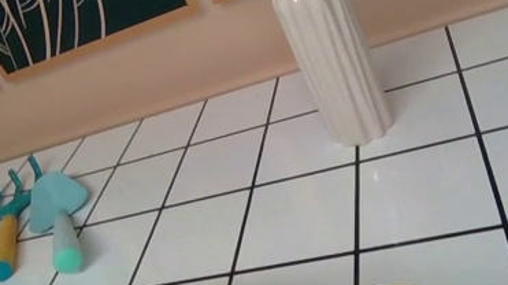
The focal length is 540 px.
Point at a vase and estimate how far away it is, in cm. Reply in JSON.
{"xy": [311, 3], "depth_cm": 41.1}
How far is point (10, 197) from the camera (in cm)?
70.6
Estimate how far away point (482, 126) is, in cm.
43.3
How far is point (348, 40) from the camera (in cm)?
43.1
